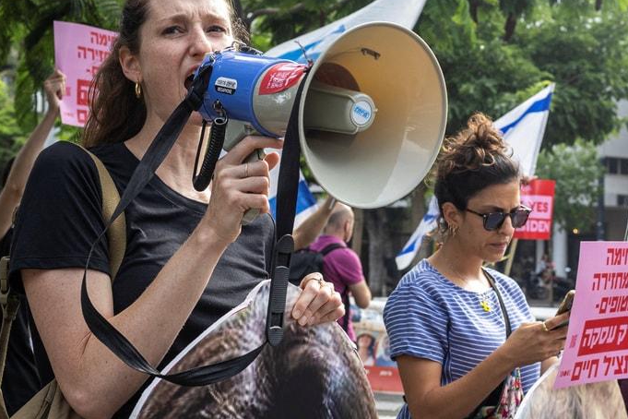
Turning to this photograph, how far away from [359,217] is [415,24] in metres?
12.7

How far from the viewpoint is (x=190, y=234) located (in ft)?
6.12

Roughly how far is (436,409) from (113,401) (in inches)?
50.4

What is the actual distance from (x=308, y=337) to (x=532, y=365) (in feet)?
4.27

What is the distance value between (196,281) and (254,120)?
0.75ft

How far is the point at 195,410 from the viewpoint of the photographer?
1.83 metres

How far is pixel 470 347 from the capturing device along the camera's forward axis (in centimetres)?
305

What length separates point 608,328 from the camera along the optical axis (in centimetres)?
282

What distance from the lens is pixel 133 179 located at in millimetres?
1812

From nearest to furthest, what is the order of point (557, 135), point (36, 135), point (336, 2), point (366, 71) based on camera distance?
1. point (366, 71)
2. point (36, 135)
3. point (336, 2)
4. point (557, 135)

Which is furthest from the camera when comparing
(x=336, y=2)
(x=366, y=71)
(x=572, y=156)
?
(x=572, y=156)

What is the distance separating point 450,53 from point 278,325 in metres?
6.45

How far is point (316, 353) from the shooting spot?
200cm

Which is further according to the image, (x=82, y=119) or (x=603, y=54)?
(x=603, y=54)

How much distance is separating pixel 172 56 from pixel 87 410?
56 centimetres

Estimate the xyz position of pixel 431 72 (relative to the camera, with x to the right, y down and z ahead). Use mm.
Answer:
(168, -197, 1855)

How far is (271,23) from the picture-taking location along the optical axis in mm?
8870

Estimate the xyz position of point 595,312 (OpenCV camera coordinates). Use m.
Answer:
(0.60, 0.22, 2.73)

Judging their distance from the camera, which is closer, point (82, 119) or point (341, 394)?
point (341, 394)

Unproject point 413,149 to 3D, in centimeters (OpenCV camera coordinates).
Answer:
(14, -9, 185)

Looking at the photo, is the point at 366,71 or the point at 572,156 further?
the point at 572,156

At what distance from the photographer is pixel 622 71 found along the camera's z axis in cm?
2307

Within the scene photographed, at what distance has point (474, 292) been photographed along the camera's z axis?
125 inches
